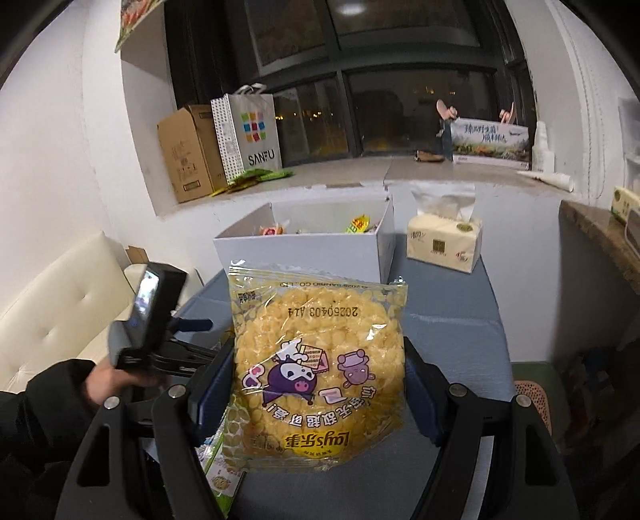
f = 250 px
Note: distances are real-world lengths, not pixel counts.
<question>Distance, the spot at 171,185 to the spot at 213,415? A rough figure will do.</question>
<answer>1121 mm</answer>
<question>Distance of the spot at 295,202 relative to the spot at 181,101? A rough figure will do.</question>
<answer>1022 mm</answer>
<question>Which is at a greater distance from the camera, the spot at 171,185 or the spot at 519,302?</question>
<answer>the spot at 171,185</answer>
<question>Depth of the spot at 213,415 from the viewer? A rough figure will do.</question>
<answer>72 mm</answer>
